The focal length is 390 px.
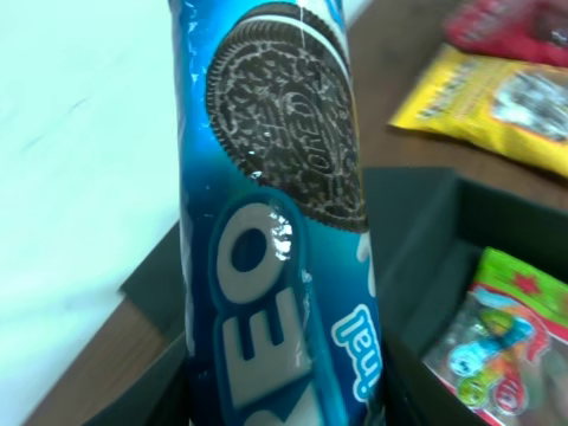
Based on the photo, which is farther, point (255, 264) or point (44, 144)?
point (44, 144)

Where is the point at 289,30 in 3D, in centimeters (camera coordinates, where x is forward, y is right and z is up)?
(7.7, 0.1, 3.7)

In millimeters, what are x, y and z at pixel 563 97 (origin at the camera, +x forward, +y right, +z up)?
(315, 233, 96)

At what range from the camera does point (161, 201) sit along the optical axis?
415mm

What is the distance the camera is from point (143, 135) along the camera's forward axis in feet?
1.246

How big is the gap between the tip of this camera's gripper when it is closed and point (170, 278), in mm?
298

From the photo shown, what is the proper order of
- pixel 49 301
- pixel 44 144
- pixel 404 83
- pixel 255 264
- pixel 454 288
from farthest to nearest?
pixel 404 83
pixel 49 301
pixel 44 144
pixel 454 288
pixel 255 264

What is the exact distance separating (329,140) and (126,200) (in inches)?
13.87

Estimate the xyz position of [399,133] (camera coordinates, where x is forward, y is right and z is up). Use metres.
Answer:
(0.380, 0.114, 0.079)

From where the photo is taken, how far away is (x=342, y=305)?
69 millimetres

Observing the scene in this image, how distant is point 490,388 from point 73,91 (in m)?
0.377

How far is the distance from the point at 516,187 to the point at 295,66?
0.985ft

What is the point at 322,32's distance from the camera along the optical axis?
80 millimetres

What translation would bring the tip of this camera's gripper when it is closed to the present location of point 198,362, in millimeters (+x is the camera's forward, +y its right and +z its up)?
(-24, -16, 6)

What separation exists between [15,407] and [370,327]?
0.424m

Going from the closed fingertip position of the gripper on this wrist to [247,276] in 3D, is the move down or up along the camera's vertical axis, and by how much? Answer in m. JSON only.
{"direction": "up", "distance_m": 0.023}

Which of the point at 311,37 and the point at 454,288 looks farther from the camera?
the point at 454,288

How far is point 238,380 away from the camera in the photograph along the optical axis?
0.067 m

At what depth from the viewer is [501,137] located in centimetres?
30.8

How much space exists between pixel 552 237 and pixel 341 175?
210 millimetres

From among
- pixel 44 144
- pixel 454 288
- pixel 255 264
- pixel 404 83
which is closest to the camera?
pixel 255 264

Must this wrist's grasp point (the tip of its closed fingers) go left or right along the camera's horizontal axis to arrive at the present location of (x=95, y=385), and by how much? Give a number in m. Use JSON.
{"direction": "left", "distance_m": 0.164}

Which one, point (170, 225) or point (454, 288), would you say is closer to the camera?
point (454, 288)

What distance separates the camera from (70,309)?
14.72 inches

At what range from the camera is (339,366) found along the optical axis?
0.220 feet

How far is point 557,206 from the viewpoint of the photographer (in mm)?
290

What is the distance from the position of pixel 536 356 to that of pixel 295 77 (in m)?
0.237
